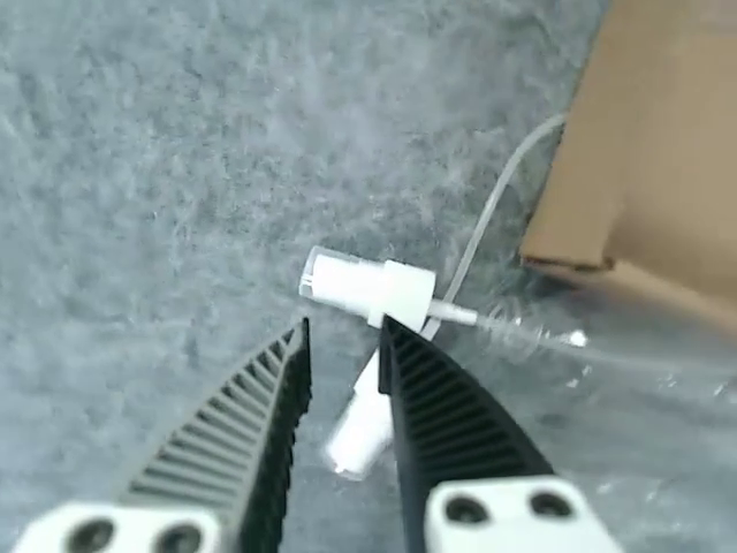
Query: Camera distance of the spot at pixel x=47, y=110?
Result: 17.0 cm
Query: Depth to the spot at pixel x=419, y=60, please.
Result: 17.1 cm
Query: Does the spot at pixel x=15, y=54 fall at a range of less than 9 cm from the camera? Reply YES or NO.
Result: NO
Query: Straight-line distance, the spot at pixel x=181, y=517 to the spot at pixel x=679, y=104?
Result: 20.3 cm
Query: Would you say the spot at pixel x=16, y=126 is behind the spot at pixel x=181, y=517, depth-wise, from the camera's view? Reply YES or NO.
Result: YES
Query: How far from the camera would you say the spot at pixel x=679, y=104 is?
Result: 18.7 cm
